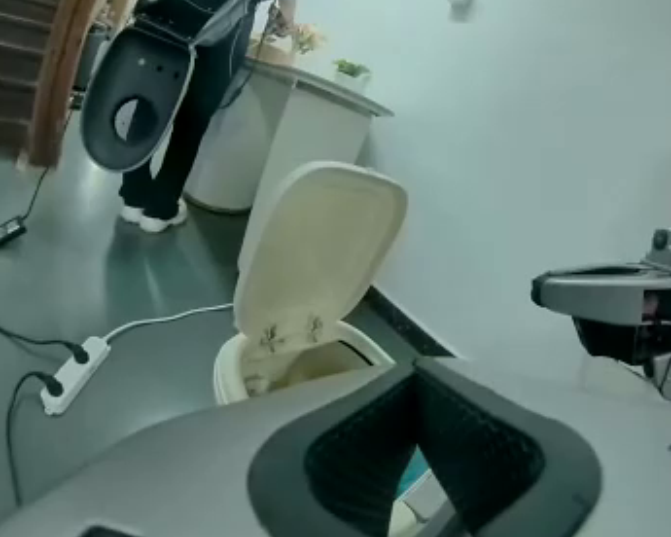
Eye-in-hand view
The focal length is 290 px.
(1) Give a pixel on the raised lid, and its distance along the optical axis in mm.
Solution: (314, 253), 371mm
